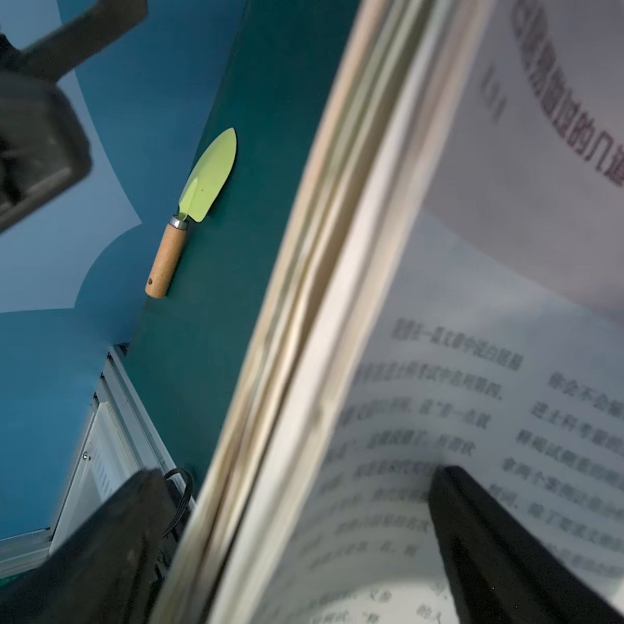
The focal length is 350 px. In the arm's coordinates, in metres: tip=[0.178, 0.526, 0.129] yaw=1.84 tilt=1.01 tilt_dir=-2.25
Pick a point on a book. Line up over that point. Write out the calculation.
Book: at (524, 310)
Where the gripper would land: (292, 499)
Offset right in the image ~ 0.055 m
Offset up in the image ~ 0.046 m
Image right, in the arm's axes = (cos(yaw), sin(yaw)) = (cos(1.84), sin(1.84)) = (-0.266, 0.964)
Image up, in the arm's axes = (-sin(yaw), cos(yaw)) = (-0.964, -0.266)
Move = offset right * image right + offset up * image up = 0.055 * (-0.266, 0.964) + 0.046 * (-0.964, -0.266) = (-0.059, 0.041) m
New position = tip + move = (0.178, 0.526) + (-0.059, 0.041) = (0.119, 0.567) m
Distance to move = sqrt((-0.059)**2 + 0.041**2) = 0.072 m
Lined up to begin with (within 0.02 m)? 0.072 >= 0.02, so no
